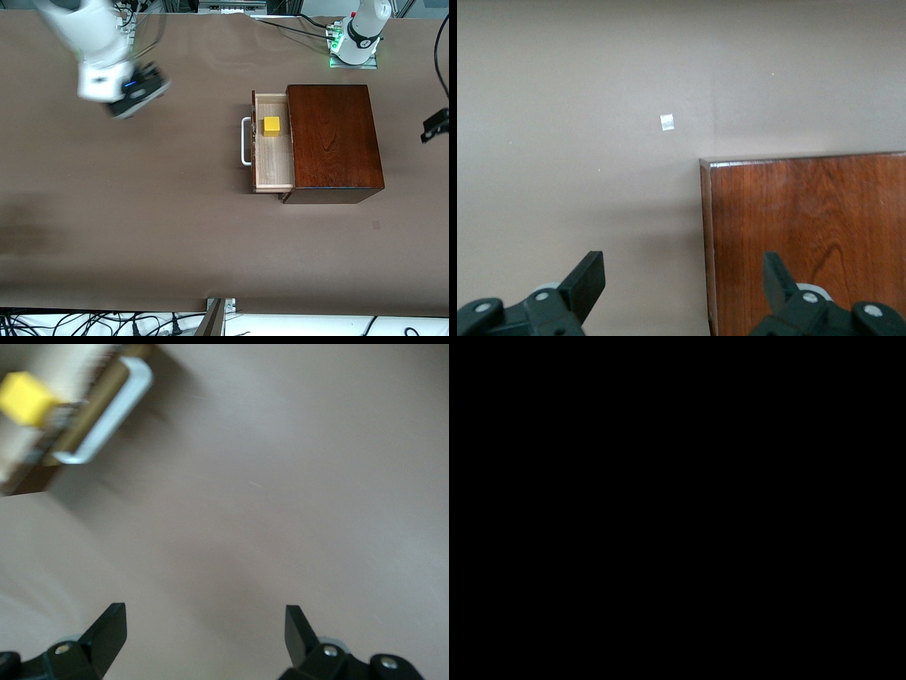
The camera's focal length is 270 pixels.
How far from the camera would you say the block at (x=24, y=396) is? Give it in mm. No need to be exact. 349
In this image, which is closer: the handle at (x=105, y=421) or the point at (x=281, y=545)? handle at (x=105, y=421)
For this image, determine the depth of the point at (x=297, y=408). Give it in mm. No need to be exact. 487
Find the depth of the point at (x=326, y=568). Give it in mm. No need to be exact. 520
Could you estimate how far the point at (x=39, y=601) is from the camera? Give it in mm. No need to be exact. 578
